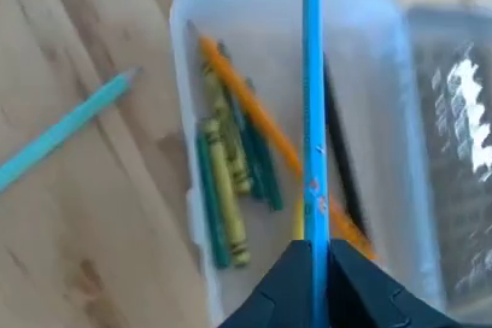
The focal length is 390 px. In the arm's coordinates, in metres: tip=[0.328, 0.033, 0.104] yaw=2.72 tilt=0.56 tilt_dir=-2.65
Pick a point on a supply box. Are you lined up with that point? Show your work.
Supply box: pixel (369, 42)
Where the gripper would land: (221, 236)
Gap right in the picture ~ 0.100 m
Gap up in the picture ~ 0.127 m
Picture right, in the arm's axes = (cos(yaw), sin(yaw)) = (cos(2.72), sin(2.72)) = (-0.912, 0.409)
Picture up, in the arm's axes = (-sin(yaw), cos(yaw)) = (-0.409, -0.912)
Move = gap right * picture right + gap up * picture up = 0.100 * (-0.912, 0.409) + 0.127 * (-0.409, -0.912) = (-0.143, -0.075) m
Target = tip + move = (0.328, 0.033) + (-0.143, -0.075) = (0.185, -0.042) m
Distance to move = sqrt((-0.143)**2 + (-0.075)**2) = 0.161 m
Lined up (within 0.02 m)? 0.161 >= 0.02, so no
